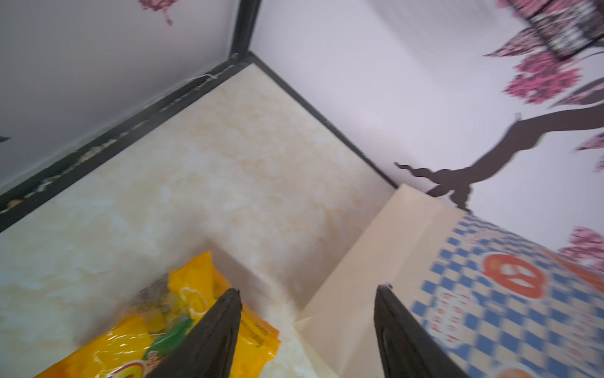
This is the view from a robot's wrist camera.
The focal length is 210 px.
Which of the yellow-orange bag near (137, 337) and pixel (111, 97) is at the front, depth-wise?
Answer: The yellow-orange bag near (137, 337)
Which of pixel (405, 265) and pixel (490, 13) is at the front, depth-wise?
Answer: Pixel (405, 265)
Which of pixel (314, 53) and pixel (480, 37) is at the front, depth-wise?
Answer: Pixel (480, 37)
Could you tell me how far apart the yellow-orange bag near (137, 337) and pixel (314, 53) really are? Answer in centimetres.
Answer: 49.5 centimetres
